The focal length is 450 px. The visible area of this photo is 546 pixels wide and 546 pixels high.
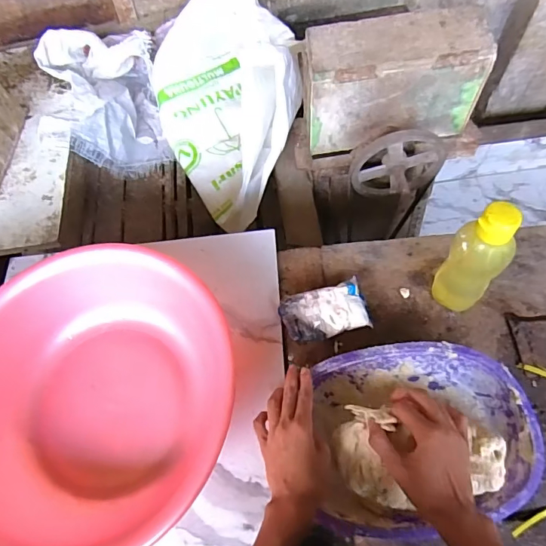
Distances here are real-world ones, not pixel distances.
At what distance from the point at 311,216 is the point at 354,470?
2.080 ft

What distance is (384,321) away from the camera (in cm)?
70.3

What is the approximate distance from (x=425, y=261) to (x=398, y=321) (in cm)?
12.0

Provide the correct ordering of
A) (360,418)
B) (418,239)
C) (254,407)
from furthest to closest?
1. (418,239)
2. (254,407)
3. (360,418)

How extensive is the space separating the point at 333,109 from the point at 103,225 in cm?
74.0

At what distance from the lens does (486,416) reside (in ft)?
2.03

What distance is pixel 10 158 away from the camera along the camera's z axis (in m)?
1.22

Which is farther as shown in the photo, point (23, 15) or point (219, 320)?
point (23, 15)

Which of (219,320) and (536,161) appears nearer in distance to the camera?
(219,320)

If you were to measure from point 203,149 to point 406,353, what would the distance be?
2.631ft

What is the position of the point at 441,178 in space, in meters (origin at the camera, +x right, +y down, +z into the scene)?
(0.654, -0.368, 1.797)

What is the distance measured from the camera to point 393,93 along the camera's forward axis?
0.94 metres

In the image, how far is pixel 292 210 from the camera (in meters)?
1.08

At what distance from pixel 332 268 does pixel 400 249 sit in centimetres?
11.7

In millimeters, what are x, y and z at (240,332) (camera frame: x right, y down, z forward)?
(-50, 93, 701)

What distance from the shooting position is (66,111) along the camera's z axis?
4.141 ft

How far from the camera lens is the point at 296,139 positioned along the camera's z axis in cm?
110.4

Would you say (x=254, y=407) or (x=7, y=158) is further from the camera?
(x=7, y=158)

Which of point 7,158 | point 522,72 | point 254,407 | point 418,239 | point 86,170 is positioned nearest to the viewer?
point 254,407

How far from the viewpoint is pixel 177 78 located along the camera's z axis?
1323 millimetres

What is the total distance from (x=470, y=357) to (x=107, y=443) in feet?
1.72

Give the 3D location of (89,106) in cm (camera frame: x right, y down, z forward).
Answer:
(-51.0, -46.1, 122.8)

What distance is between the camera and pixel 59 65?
1313 mm
